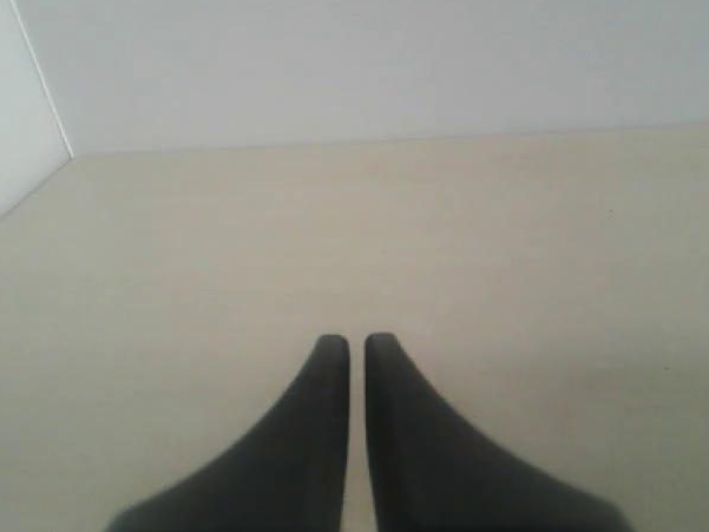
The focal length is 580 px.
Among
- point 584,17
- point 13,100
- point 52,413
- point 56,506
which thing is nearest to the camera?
point 56,506

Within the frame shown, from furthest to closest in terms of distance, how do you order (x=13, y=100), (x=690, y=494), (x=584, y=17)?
(x=13, y=100) → (x=584, y=17) → (x=690, y=494)

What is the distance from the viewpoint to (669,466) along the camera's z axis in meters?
0.302

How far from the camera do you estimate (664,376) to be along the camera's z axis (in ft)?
1.152

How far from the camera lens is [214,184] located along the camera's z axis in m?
0.634

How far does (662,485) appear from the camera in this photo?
0.294 meters

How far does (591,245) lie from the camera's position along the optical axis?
46.8 cm

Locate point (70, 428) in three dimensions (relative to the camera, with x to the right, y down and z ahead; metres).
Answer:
(-0.173, 0.099, 0.362)

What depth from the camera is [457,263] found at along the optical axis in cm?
46.7

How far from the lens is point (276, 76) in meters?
0.654

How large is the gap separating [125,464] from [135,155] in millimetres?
487

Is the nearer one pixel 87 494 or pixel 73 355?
pixel 87 494

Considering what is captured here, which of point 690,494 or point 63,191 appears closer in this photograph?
point 690,494

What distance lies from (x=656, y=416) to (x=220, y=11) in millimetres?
554

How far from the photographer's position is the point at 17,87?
0.653m

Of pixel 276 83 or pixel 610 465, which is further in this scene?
pixel 276 83

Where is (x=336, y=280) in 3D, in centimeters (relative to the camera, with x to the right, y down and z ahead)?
(-1.4, 1.1, 46.4)

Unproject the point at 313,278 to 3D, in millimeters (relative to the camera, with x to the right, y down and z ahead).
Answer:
(-33, 10, 469)

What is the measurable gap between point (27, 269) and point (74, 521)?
0.945ft

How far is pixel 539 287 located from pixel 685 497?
0.175 metres

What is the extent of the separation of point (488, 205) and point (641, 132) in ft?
0.768

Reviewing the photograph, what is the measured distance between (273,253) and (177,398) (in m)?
0.168

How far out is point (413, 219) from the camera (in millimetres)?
531
